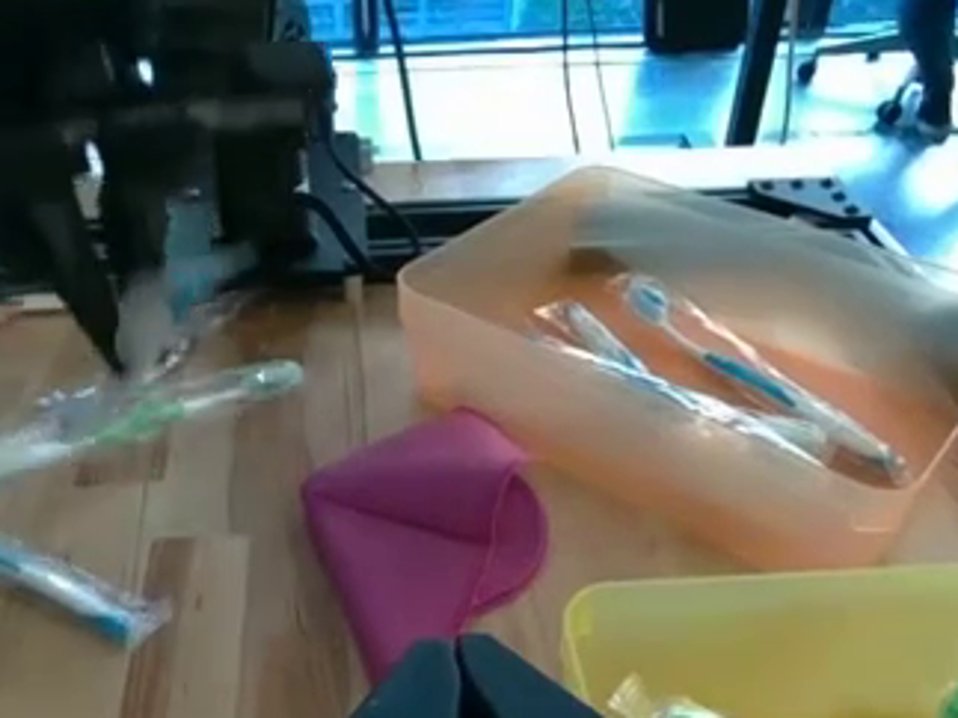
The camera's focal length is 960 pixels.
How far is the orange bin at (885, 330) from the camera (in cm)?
45.8
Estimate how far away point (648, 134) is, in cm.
298.3
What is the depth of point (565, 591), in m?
0.40
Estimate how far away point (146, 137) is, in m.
0.31
